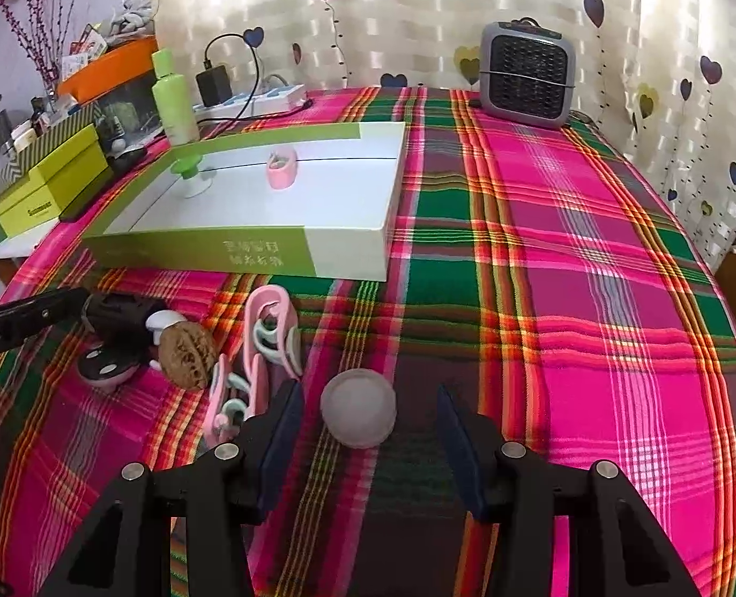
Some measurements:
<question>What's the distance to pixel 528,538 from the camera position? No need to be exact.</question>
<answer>It's roughly 2in from the lens.</answer>
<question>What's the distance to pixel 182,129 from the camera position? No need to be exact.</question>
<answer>It's roughly 14in from the lens.</answer>
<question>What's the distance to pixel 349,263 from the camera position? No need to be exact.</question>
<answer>It's roughly 6in from the lens.</answer>
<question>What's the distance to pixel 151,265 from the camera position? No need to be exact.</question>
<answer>It's roughly 8in from the lens.</answer>
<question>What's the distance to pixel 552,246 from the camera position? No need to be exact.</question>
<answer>It's roughly 7in from the lens.</answer>
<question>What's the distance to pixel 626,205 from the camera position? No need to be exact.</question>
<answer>It's roughly 8in from the lens.</answer>
